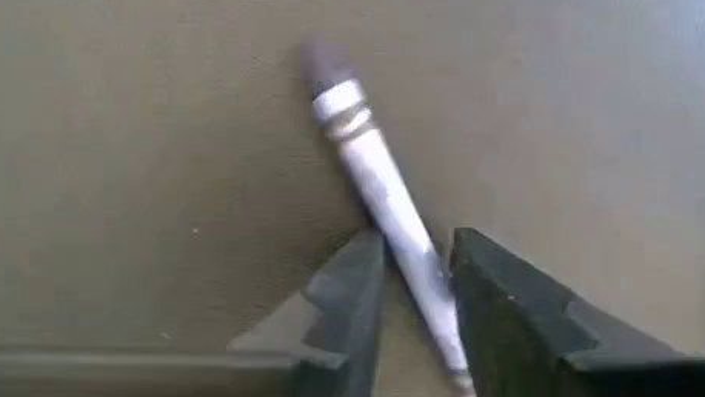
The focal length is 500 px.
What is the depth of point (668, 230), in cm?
12.5
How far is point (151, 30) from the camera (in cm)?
9.5
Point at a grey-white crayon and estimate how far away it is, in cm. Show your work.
Position in the image: (340, 108)
Endpoints: (310, 41), (472, 390)
Size in the image = √((472 - 310)² + (390 - 41)²) = 385 px
True size ≈ 8.4 cm
Depth = focal length × true size / size in the image = 500 × 8.4 / 385 = 10.9 cm
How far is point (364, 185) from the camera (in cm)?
10.0
